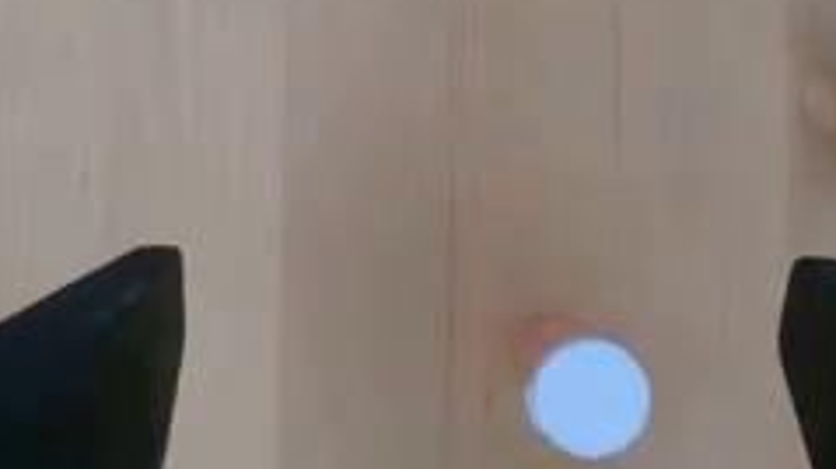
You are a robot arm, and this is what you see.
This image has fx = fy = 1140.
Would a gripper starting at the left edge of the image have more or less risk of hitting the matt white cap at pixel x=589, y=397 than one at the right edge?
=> less
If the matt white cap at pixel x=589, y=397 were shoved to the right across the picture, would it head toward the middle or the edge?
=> the edge
